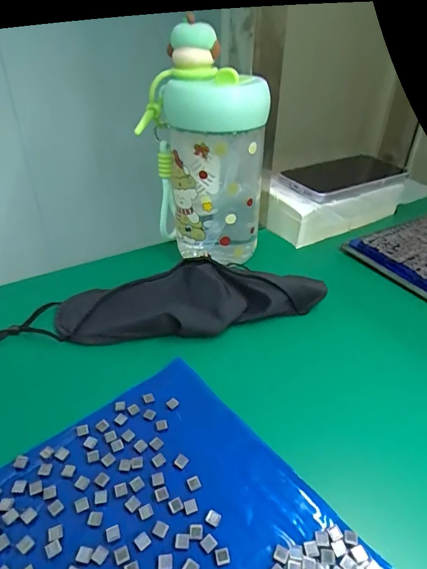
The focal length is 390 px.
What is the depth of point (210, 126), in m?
0.30
